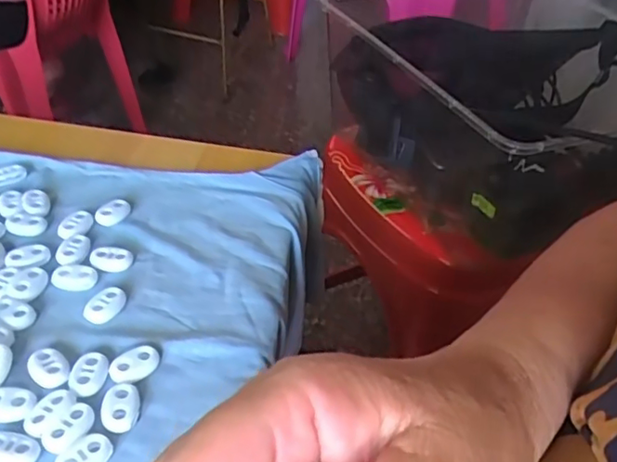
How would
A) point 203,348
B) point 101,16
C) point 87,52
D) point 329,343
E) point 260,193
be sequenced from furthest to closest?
point 87,52 > point 101,16 > point 329,343 > point 260,193 > point 203,348

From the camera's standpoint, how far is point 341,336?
101.6 centimetres

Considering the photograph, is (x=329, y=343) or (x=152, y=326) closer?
(x=152, y=326)

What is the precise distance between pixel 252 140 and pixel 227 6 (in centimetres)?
61.6

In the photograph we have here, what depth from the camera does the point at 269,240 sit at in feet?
1.148

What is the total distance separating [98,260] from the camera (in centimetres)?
32.1

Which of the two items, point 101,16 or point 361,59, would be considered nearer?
point 361,59

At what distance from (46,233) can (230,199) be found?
0.358 feet

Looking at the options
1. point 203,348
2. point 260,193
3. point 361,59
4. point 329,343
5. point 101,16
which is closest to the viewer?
point 203,348

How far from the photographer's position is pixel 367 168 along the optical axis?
2.020 feet

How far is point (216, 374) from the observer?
0.275 m

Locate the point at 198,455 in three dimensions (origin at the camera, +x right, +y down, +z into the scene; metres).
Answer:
(-0.024, 0.050, 0.130)

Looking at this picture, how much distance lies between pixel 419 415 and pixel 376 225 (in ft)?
1.436

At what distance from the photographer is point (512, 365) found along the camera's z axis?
189 mm

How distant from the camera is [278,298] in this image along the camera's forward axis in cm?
31.7

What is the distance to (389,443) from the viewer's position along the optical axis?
144 millimetres

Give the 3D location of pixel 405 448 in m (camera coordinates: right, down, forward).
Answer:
(0.023, 0.052, 0.142)

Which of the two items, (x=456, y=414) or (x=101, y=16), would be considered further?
(x=101, y=16)

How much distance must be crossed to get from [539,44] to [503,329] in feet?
1.666

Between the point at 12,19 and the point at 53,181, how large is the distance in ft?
2.709

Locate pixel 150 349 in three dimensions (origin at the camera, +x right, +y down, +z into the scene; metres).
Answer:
(-0.074, 0.055, 0.276)

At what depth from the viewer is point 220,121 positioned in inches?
62.07

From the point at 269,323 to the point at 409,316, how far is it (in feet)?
0.954
